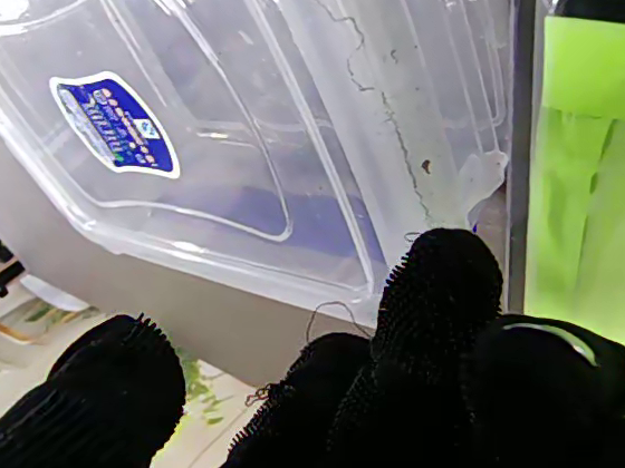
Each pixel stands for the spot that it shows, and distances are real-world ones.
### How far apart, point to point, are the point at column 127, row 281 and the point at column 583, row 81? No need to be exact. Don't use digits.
fifty-six centimetres

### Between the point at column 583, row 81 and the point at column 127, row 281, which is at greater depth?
the point at column 127, row 281

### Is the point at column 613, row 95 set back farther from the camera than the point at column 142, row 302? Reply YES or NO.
NO

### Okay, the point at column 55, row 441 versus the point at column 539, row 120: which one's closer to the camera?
the point at column 55, row 441

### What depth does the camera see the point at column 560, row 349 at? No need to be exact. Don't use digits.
nine centimetres

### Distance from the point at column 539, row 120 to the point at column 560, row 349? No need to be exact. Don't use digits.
four centimetres

